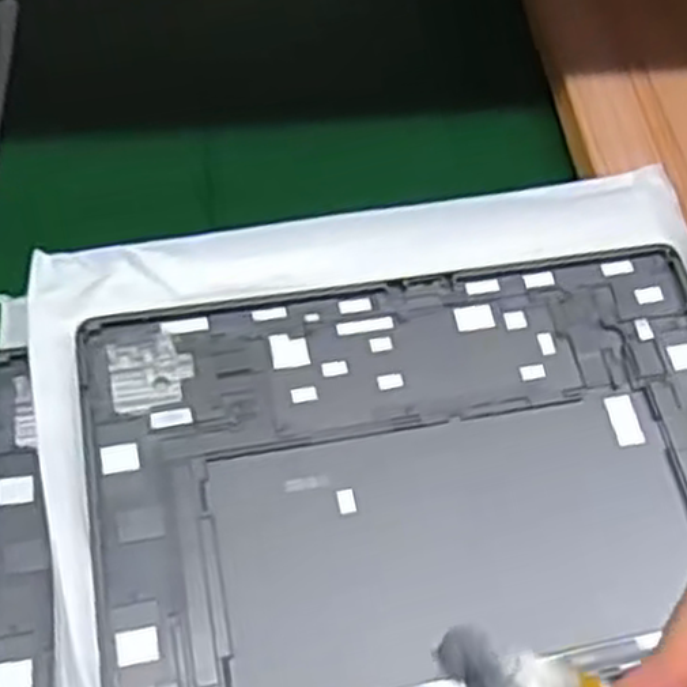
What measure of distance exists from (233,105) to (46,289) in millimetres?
276

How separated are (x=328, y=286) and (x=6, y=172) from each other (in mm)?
261

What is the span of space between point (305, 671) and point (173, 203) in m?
0.322

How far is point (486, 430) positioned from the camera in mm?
401

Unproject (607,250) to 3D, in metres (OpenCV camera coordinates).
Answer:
(0.117, -0.042, 0.445)

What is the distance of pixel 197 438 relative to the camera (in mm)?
388

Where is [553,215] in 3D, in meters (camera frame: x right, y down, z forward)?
(0.096, -0.059, 0.460)

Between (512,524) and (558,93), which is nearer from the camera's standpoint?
(512,524)

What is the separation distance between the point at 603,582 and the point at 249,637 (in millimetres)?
130

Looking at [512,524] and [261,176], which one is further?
[261,176]

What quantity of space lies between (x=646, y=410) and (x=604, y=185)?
0.380 feet

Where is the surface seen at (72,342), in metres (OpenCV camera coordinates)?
(-0.103, -0.002, 0.398)

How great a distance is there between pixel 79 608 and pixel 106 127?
34.8 centimetres

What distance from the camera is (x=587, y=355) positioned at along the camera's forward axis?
42.0 centimetres

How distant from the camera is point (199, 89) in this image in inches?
25.87

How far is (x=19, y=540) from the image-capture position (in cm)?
38.5

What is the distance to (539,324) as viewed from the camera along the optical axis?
42.5cm

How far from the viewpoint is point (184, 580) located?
36.4 cm

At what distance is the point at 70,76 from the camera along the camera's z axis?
64.8 cm

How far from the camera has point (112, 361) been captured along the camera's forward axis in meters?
0.399
